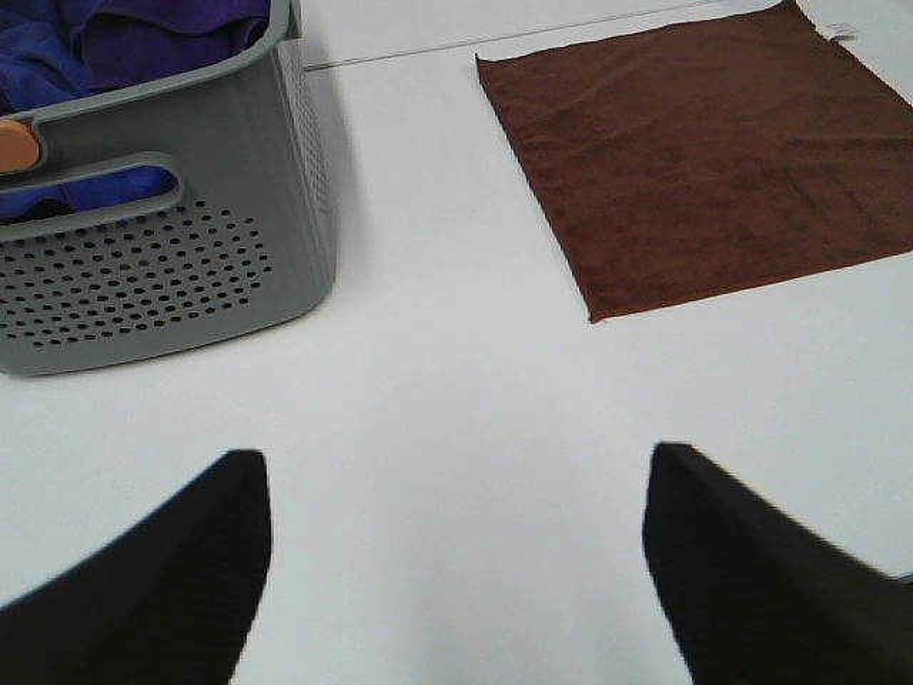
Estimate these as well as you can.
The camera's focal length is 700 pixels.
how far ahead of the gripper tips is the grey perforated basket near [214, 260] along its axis 294 mm
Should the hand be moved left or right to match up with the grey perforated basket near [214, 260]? left
